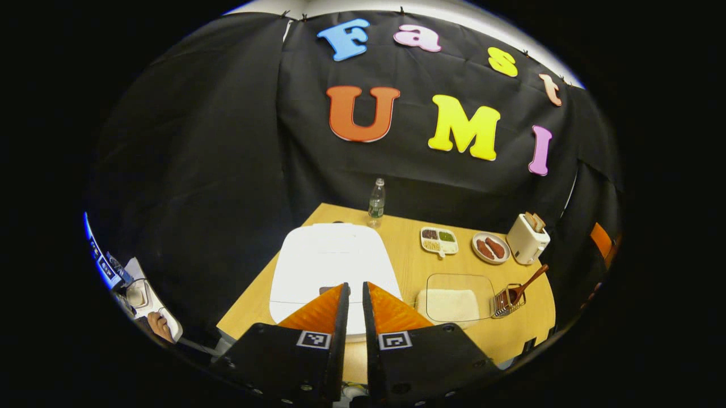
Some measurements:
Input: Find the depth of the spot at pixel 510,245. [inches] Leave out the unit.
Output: 24
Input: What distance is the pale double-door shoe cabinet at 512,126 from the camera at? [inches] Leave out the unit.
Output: Not in view
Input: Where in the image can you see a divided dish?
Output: 439,239
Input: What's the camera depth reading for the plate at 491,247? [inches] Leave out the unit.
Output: 24
